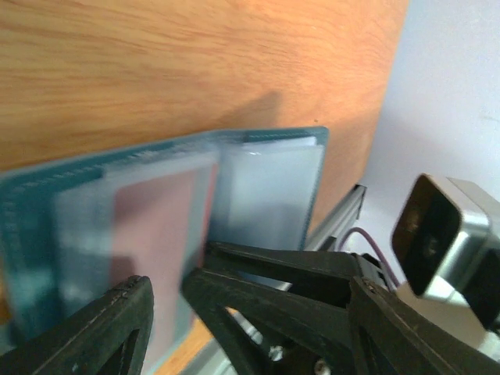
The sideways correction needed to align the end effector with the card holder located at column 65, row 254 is 0.051 meters left.
